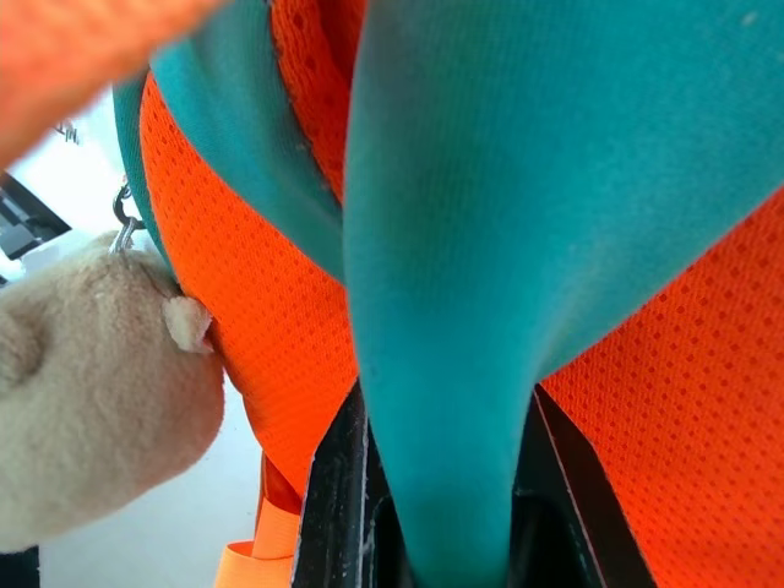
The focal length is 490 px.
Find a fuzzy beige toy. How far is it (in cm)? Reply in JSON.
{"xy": [113, 376], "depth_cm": 12.3}
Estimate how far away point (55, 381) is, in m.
0.125
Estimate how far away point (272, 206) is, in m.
0.082
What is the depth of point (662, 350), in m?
0.089
